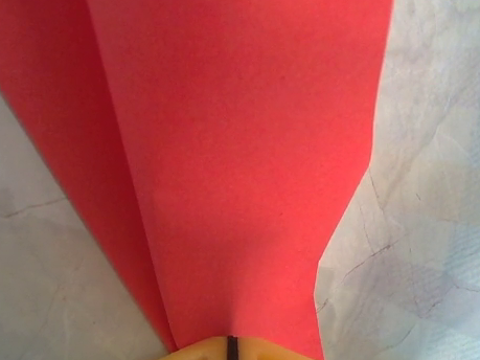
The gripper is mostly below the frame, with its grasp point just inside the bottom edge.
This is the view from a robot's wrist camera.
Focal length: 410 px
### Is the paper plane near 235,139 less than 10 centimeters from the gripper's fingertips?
yes

